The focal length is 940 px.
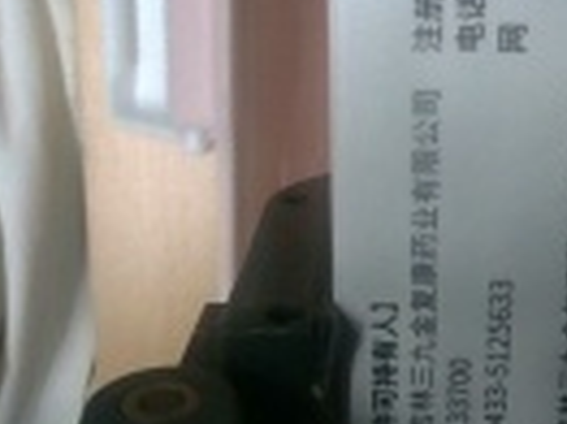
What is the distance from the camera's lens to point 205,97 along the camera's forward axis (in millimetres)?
275

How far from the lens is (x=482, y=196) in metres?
0.071

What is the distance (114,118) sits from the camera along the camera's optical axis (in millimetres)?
290

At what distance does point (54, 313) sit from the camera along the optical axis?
34.6 cm

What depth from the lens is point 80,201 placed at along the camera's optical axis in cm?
32.7

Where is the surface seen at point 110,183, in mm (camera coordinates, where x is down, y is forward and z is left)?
(-9, 304, 53)

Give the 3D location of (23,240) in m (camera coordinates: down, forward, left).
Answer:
(0.009, 0.314, 0.082)

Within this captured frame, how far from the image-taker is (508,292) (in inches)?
2.89

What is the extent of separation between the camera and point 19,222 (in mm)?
311

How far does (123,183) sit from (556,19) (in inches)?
9.73

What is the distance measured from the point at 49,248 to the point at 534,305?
268 mm

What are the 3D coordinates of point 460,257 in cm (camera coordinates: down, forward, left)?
(0.4, 7.3, -1.4)

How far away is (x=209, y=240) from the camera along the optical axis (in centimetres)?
30.6

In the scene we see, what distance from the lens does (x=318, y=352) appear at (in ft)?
0.250
